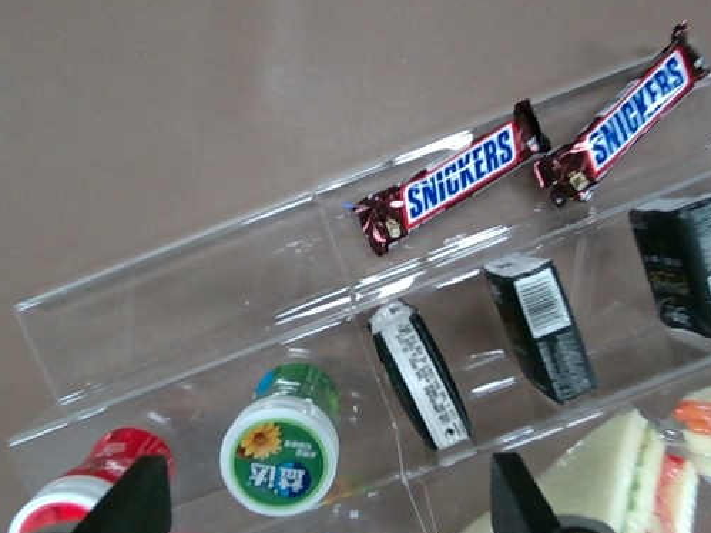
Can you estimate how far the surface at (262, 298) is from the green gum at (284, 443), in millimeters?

179 millimeters

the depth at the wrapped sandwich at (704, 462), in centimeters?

26.3 centimeters

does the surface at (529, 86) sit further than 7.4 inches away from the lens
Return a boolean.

true

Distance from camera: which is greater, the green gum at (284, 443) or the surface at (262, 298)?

the surface at (262, 298)

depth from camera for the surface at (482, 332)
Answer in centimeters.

41.8 centimeters

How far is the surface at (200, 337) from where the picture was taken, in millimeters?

424 millimeters

